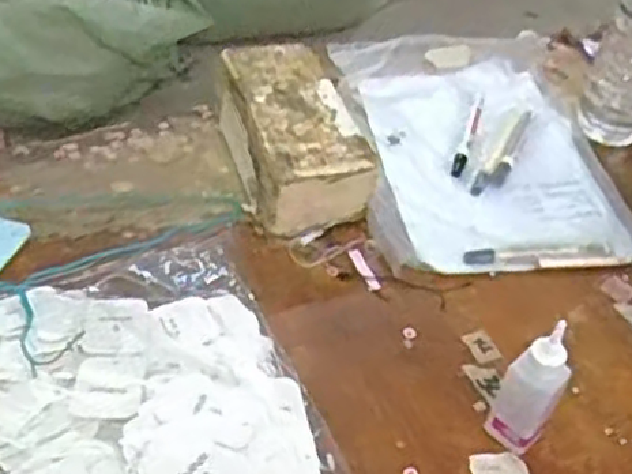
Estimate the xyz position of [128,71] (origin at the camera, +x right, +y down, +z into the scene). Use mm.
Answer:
(-411, -364, 1950)

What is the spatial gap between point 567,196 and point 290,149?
0.30 meters

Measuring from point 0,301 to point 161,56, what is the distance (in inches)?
53.45

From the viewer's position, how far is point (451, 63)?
1.00 m

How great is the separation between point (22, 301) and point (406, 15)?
186.6 centimetres

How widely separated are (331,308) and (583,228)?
0.27 meters

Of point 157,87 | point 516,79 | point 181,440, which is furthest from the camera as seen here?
point 157,87

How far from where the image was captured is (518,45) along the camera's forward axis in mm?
1061

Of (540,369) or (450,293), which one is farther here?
(450,293)

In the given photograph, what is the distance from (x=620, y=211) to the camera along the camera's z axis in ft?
2.90

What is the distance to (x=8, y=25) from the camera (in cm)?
172.8

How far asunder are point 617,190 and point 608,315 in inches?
6.23

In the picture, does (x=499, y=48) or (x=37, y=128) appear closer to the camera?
(x=499, y=48)

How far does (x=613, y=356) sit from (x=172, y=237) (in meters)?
0.40

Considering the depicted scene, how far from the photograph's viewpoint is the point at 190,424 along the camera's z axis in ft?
2.00

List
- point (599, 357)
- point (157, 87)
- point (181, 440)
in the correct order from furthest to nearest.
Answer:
1. point (157, 87)
2. point (599, 357)
3. point (181, 440)

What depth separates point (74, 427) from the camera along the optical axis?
0.61m

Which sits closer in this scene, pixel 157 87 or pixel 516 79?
pixel 516 79

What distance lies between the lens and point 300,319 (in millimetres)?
753

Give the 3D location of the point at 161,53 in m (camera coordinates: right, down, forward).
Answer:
(-0.346, -0.410, 1.989)

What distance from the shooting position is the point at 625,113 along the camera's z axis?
3.210ft

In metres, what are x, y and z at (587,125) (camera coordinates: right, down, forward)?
(0.297, -0.121, 0.985)

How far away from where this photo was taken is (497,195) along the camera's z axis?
894mm
